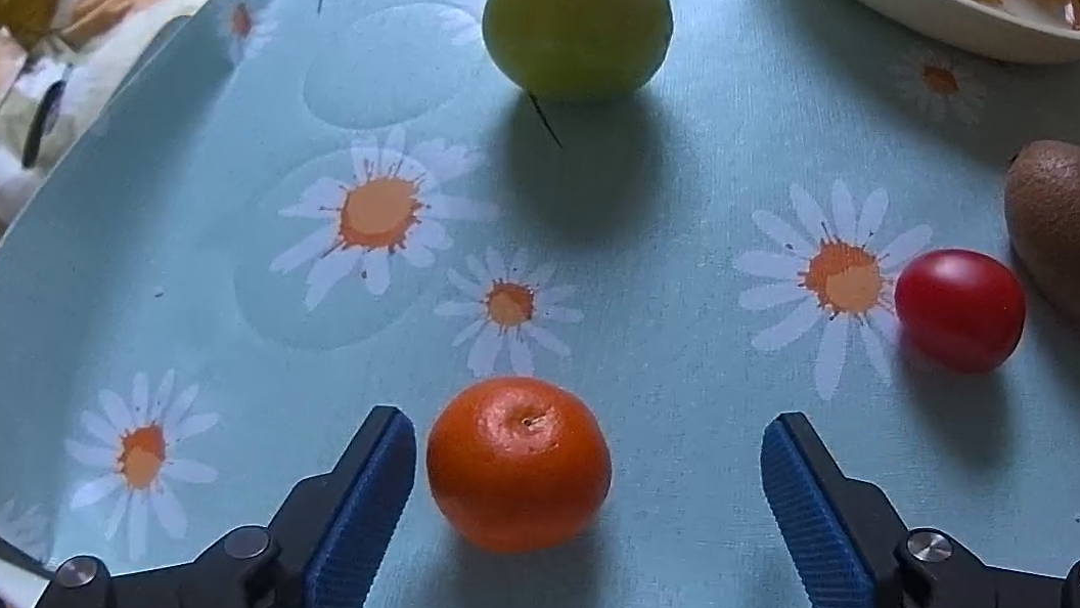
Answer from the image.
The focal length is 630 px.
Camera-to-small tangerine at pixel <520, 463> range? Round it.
about 4 inches
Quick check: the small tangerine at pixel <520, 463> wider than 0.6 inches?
yes
